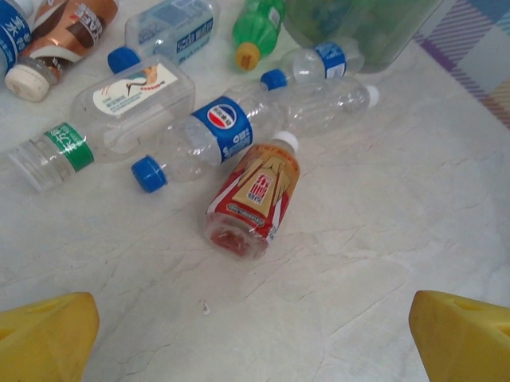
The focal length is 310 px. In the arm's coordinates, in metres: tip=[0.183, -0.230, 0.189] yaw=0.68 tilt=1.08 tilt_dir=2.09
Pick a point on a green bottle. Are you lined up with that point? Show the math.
Green bottle: at (257, 27)
Spot straight below the gripper: (185, 367)
Offset right in the image ~ 0.041 m
Offset up in the image ~ 0.366 m
Image right, in the arm's axes = (cos(yaw), sin(yaw)) = (cos(0.68), sin(0.68)) = (0.778, 0.629)
Image up, in the arm's axes = (-sin(yaw), cos(yaw)) = (-0.629, 0.778)
Move = offset right * image right + offset up * image up = 0.041 * (0.778, 0.629) + 0.366 * (-0.629, 0.778) = (-0.198, 0.311) m
Target = tip + move = (0.183, -0.230) + (-0.198, 0.311) = (-0.015, 0.081) m
Distance to move = sqrt((-0.198)**2 + 0.311**2) = 0.369 m
Lined up (within 0.02 m)? 0.369 >= 0.02, so no
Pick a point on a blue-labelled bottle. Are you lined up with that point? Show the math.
Blue-labelled bottle: at (174, 28)
Spot straight below the gripper: (185, 367)
Offset right in the image ~ -0.055 m
Offset up in the image ~ 0.320 m
Image right, in the arm's axes = (cos(yaw), sin(yaw)) = (cos(0.68), sin(0.68)) = (0.778, 0.629)
Image up, in the arm's axes = (-sin(yaw), cos(yaw)) = (-0.629, 0.778)
Move = offset right * image right + offset up * image up = -0.055 * (0.778, 0.629) + 0.320 * (-0.629, 0.778) = (-0.244, 0.214) m
Target = tip + move = (0.183, -0.230) + (-0.244, 0.214) = (-0.061, -0.016) m
Distance to move = sqrt((-0.244)**2 + 0.214**2) = 0.325 m
Lined up (within 0.02 m)? 0.325 >= 0.02, so no
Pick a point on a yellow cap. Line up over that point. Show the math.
Yellow cap: at (249, 52)
Spot straight below the gripper: (185, 367)
Offset right in the image ~ 0.034 m
Offset up in the image ~ 0.328 m
Image right, in the arm's axes = (cos(yaw), sin(yaw)) = (cos(0.68), sin(0.68)) = (0.778, 0.629)
Image up, in the arm's axes = (-sin(yaw), cos(yaw)) = (-0.629, 0.778)
Move = offset right * image right + offset up * image up = 0.034 * (0.778, 0.629) + 0.328 * (-0.629, 0.778) = (-0.180, 0.277) m
Target = tip + move = (0.183, -0.230) + (-0.180, 0.277) = (0.003, 0.047) m
Distance to move = sqrt((-0.180)**2 + 0.277**2) = 0.330 m
Already lined up (within 0.02 m)? 0.330 >= 0.02, so no
